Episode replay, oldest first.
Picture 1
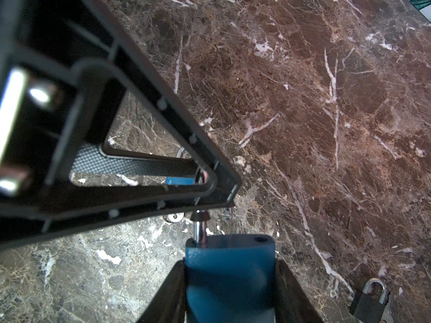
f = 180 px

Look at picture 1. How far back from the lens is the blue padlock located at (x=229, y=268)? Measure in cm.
It's roughly 8.1 centimetres from the lens.
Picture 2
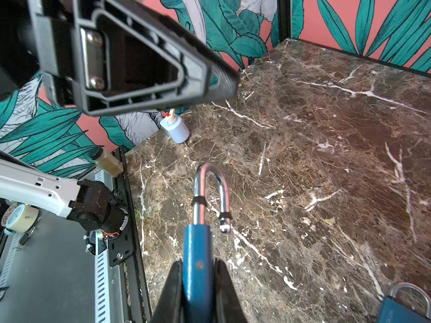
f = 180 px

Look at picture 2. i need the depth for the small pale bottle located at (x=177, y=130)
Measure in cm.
Approximately 52.4 centimetres.
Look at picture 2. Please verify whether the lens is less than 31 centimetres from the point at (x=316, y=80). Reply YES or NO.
NO.
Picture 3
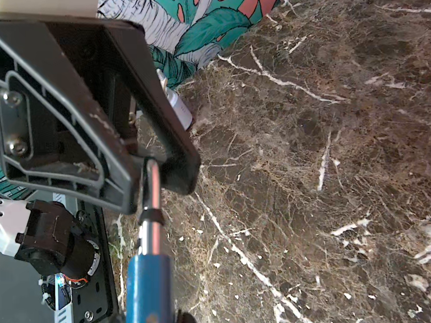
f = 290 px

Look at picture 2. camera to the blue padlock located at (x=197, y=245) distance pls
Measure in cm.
I'd estimate 7.5 centimetres.
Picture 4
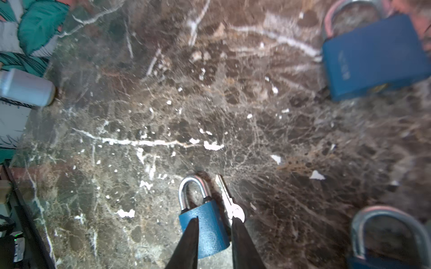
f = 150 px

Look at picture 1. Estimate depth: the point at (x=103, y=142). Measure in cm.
It's 9.6 centimetres away.
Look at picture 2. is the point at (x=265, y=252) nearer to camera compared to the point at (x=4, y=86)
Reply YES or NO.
NO.
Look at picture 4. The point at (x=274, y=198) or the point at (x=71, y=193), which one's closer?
Pretty sure it's the point at (x=274, y=198).
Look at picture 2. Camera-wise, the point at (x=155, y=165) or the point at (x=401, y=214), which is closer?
the point at (x=401, y=214)
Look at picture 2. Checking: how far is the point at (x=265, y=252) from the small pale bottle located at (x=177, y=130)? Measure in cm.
Somewhere around 36.6 centimetres.
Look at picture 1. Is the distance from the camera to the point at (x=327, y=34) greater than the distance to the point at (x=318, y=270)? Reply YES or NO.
YES.
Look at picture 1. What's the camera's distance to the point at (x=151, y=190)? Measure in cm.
Approximately 6.9 centimetres.
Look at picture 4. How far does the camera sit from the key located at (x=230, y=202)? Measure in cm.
It's about 13.0 centimetres away.
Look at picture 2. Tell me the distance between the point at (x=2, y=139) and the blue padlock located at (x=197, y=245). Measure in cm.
approx 76.8 centimetres
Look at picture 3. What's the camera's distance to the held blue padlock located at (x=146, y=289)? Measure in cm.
7.4 centimetres, roughly.
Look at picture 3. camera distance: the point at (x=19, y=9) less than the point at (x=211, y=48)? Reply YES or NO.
YES.
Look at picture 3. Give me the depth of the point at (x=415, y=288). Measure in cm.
About 32.5 centimetres.
